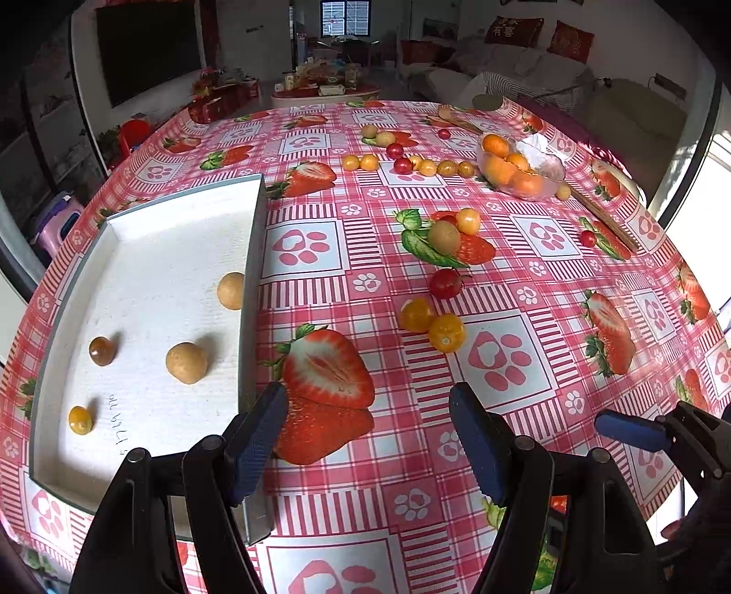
How far off is the kiwi at pixel x=444, y=236 from whoever took this picture? Answer: ~20.7 cm
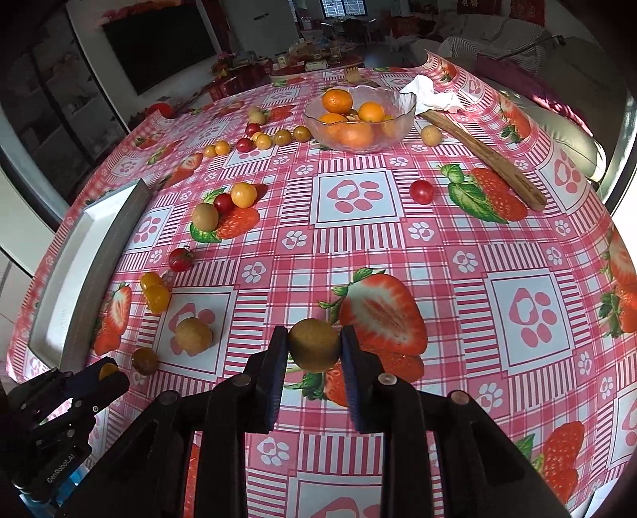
How far off is the strawberry-print tablecloth at pixel x=398, y=223 from whoever took this picture? Answer: ~17.6 cm
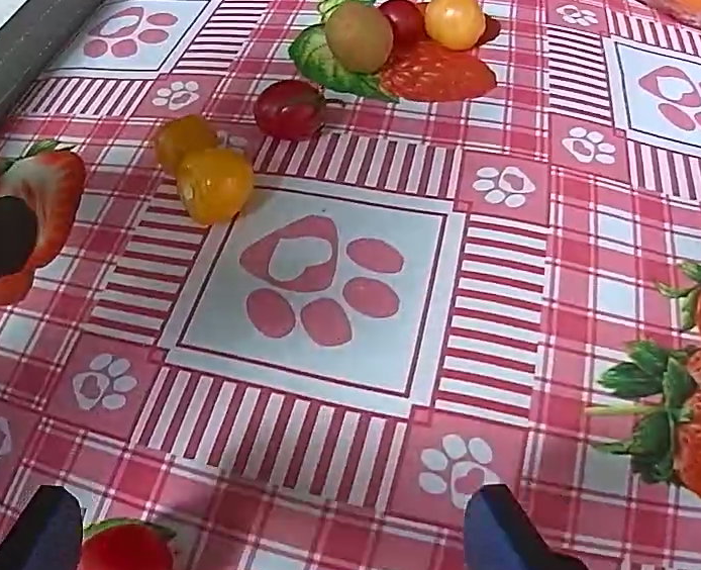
How far off is the yellow tomatoes at pixel x=217, y=186 from whoever took this picture? Answer: ~17.6 cm
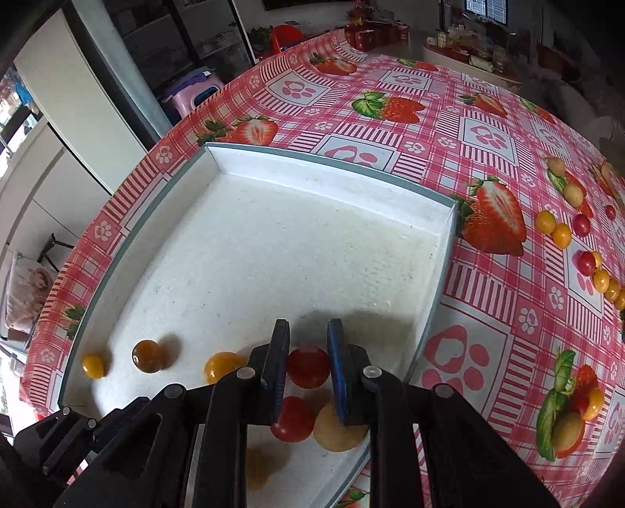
How far off is the red tomato at pixel x=308, y=366 from whoever took this picture? Answer: ~10.6 cm
